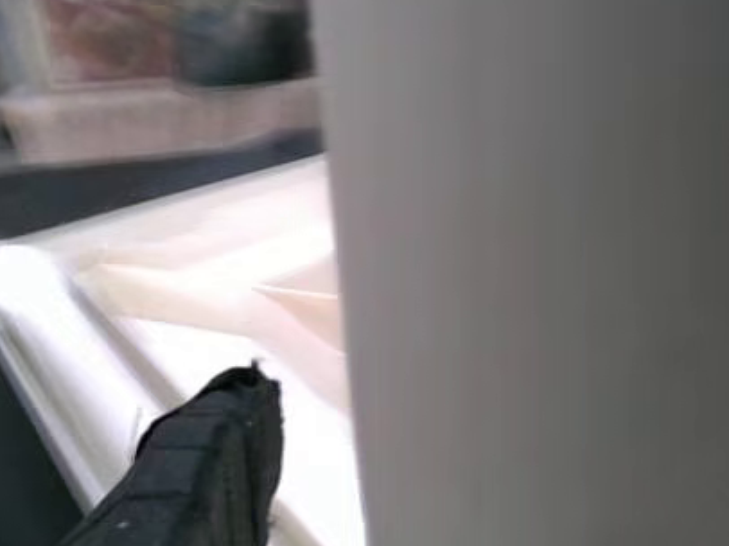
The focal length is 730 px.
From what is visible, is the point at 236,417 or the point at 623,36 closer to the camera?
the point at 623,36

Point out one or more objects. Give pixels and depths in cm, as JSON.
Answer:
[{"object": "leg", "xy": [649, 322], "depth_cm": 4.7}]

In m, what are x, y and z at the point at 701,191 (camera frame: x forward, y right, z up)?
(0.044, 0.021, 0.005)

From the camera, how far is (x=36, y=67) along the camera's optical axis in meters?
1.046

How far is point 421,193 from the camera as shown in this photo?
0.051m

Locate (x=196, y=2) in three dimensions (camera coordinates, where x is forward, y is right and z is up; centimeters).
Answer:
(99.9, -22.3, 35.8)

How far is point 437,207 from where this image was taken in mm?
51

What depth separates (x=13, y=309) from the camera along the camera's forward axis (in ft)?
1.285

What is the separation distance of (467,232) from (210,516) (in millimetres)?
40

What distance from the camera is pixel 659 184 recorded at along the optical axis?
0.146 ft

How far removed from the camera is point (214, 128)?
3.456 feet

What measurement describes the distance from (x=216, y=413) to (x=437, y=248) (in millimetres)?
47

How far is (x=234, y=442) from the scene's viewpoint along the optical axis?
3.25 inches

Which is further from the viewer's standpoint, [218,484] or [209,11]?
[209,11]

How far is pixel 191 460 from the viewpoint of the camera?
0.251 feet

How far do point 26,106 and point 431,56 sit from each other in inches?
43.12

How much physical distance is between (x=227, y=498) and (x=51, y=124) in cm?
106.2

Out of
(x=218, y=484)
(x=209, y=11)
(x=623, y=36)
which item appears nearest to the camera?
(x=623, y=36)
